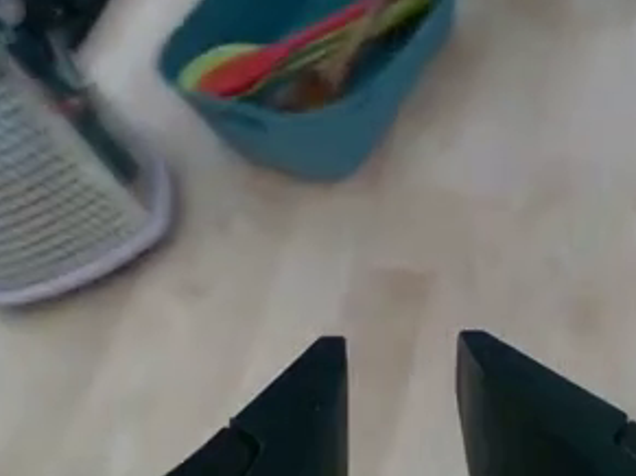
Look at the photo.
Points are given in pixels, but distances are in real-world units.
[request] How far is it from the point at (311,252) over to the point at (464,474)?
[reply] 16.3 centimeters
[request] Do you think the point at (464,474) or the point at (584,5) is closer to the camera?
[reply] the point at (464,474)
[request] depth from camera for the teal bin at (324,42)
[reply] 47.0 centimeters
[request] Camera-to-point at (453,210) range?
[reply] 43.5 centimeters
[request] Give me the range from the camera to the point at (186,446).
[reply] 39.7 centimeters
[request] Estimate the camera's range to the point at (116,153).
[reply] 43.3 centimeters
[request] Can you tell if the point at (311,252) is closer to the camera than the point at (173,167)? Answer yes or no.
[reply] yes
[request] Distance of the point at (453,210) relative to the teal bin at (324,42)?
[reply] 14.2 centimeters
